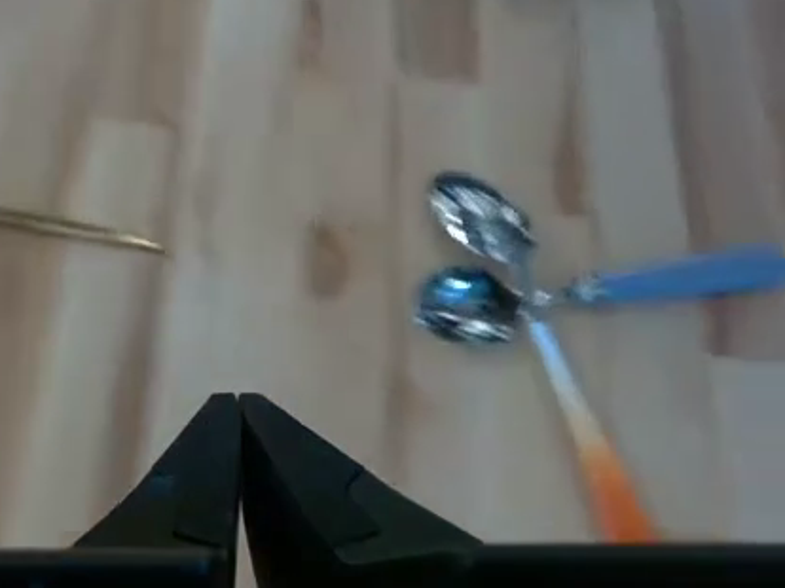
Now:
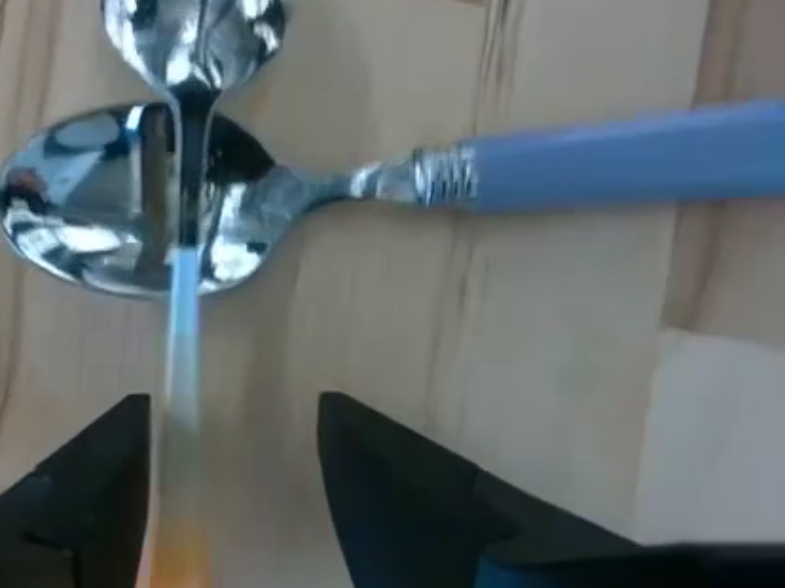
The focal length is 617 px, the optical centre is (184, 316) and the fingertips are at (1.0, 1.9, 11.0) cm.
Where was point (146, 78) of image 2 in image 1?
[479, 254]
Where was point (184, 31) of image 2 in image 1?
[483, 232]
